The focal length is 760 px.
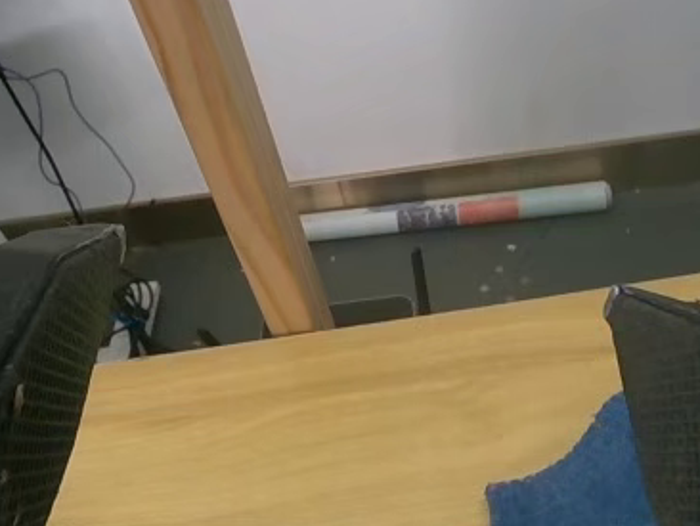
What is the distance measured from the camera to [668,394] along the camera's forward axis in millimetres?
91

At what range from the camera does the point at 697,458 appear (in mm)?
83

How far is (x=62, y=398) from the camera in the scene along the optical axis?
0.253 ft

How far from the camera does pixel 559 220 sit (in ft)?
4.068

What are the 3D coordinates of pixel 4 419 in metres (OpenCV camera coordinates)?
(-0.030, 0.014, 0.064)

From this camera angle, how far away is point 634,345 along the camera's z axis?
3.96 inches

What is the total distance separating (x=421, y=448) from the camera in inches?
12.85

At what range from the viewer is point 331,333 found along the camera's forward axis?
377 mm

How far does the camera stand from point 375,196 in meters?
1.264

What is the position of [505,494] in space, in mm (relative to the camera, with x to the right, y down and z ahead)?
(58, 87, 288)

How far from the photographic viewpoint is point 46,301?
72mm
